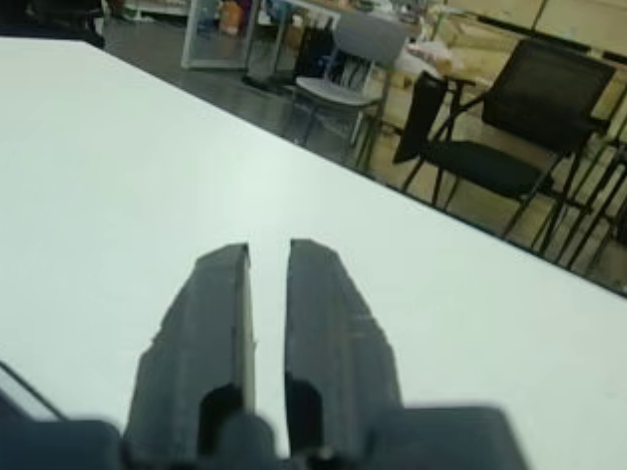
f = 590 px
If I'm looking through this camera, how far away is the surface at <446, 389>?
Answer: 38.2cm
What's the depth of the surface at <578, 465> in this frame?
Answer: 35.2cm
How much further from the lens than the surface at <184, 228> is the surface at <474, 50>?
Answer: 239.9cm
I want to know how far the surface at <534, 216> is from the camera.
Answer: 251.3cm
Depth to the surface at <578, 467>, please.
Answer: 35.0cm
Compute the depth of the surface at <456, 357> in camera coordinates.
Answer: 42.0cm
